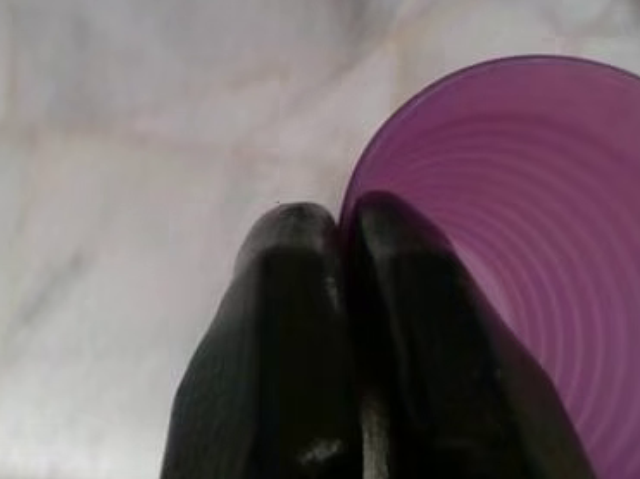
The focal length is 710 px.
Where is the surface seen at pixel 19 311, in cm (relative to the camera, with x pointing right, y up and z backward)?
(-27.3, -6.5, -63.3)

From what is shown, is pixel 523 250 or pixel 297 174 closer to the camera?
pixel 523 250

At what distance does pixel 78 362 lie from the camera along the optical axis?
0.635 m

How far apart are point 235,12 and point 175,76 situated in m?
0.091

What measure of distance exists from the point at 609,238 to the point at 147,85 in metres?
0.592

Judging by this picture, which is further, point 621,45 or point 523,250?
point 621,45

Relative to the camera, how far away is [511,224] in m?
0.143

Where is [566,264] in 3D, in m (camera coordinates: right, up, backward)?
(0.048, -0.005, -0.142)

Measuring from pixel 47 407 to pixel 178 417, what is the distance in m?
0.620

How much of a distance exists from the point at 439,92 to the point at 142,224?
569 mm

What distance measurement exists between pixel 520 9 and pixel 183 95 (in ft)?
1.157

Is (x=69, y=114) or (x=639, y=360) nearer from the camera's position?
(x=639, y=360)

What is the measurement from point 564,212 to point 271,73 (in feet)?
1.861

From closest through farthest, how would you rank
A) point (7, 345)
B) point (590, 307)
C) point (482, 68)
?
point (482, 68) → point (590, 307) → point (7, 345)

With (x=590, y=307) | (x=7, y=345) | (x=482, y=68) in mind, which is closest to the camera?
(x=482, y=68)

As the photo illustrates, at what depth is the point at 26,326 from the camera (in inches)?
24.93

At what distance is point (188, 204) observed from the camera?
65.5 cm

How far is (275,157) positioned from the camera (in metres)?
0.665

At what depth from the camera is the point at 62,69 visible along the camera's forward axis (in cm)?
66.1

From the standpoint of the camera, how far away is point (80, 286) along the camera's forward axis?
0.641 m

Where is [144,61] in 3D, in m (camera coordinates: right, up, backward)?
(-0.172, 0.174, -0.667)

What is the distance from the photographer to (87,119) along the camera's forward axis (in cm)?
65.4

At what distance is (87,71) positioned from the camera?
66.2cm
